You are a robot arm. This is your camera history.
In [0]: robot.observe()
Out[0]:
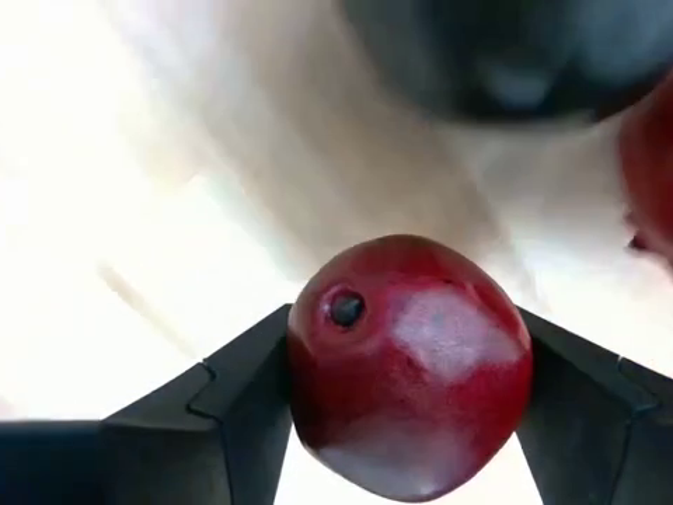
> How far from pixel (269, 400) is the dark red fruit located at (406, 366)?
1.0 in
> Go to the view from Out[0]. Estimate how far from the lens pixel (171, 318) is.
5.2 in
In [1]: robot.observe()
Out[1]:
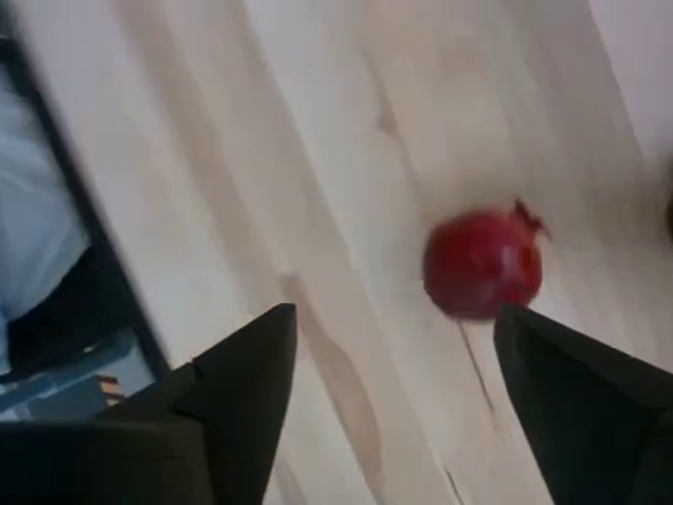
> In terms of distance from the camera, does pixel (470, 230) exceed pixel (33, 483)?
Yep
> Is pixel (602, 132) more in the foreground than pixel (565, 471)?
Nope
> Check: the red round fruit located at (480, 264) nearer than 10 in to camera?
Yep
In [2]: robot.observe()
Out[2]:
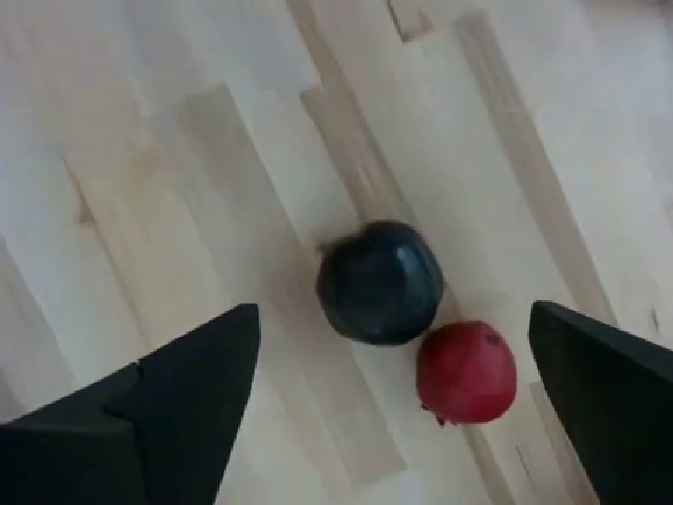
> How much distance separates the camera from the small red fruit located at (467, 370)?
7.5 in
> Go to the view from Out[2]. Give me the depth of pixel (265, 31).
8.8 in
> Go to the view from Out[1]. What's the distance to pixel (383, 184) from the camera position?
8.4 in
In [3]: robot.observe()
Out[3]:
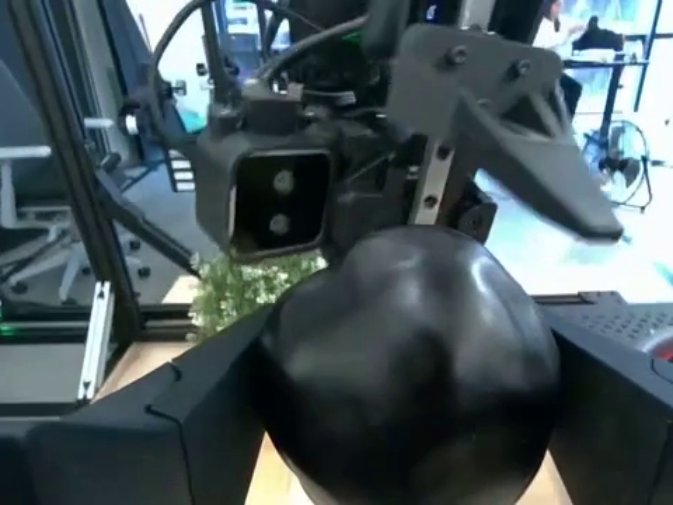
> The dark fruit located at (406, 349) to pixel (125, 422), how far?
1.6 in
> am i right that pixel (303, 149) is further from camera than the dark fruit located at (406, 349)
Yep
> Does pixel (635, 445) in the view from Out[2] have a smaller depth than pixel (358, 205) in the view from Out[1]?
Yep
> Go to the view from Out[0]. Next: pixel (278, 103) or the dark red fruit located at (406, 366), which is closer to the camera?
The dark red fruit located at (406, 366)
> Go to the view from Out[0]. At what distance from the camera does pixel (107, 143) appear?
4.4 in
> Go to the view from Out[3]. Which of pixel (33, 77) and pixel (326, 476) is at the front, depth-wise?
Pixel (326, 476)
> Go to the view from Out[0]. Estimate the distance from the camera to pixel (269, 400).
3.1 in
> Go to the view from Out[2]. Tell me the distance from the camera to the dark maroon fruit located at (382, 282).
7.4 in
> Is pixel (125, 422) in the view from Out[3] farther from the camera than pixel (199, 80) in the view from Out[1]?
Nope
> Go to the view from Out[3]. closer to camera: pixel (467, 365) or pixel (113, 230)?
Pixel (467, 365)
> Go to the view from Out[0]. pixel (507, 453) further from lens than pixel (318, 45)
Yep
